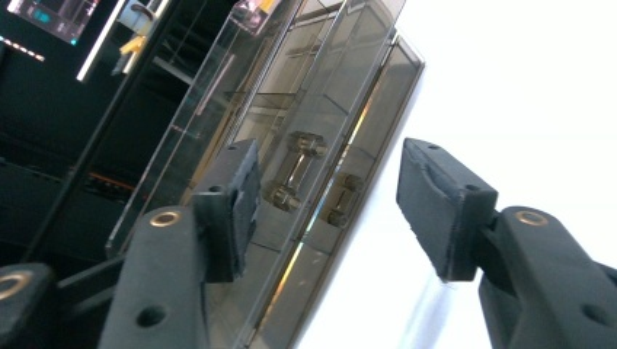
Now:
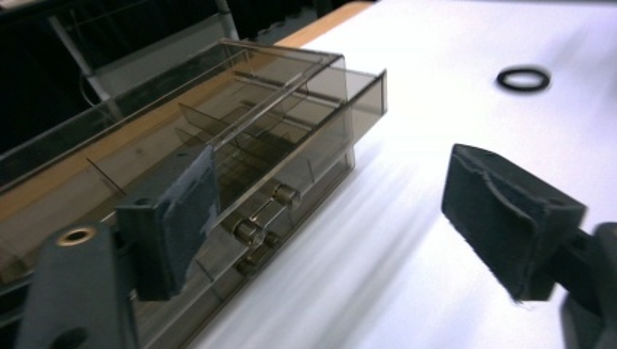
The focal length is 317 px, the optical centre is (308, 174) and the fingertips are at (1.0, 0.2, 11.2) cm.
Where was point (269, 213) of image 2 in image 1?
[301, 171]
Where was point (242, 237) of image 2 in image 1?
[279, 206]
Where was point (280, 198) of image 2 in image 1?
[306, 151]
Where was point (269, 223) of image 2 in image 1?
[302, 181]
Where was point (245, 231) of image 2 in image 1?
[279, 200]
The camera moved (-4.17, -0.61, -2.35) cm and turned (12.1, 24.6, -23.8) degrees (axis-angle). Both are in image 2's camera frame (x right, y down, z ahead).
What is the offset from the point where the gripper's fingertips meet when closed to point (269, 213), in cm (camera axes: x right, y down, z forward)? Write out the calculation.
In image 1: (301, 171)
Lens distortion: small
Without the rotation = (301, 171) rotated by (-12.1, -24.6, 23.8) degrees = (144, 207)
Disparity in x = 144 − 269 = -125 px
Pixels from centre = 144 − 308 = -164 px
Depth = (focal length × move right − pixels from centre × move ahead) / disparity = (317 × (-4.17) − (-164) × (-2.35)) / (-125) = (-1321.89 − 385.4) / (-125) = -1707.29 / (-125) = 13.7 cm
Right of the camera = (x − centre x) × depth / focal length = (269 − 308) × 13.7 / 317 = -1.7 cm
Down from the camera = (y − centre y) × depth / focal length = (213 − 174) × 13.7 / 317 = 1.7 cm
From the fingertips = (right, down, depth) − fingertips = (-1.7, 1.7, 13.7) − (1.0, 0.2, 11.2) = (-2.7, 1.5, 2.5) cm
Would closing now pinch that exact spot? no
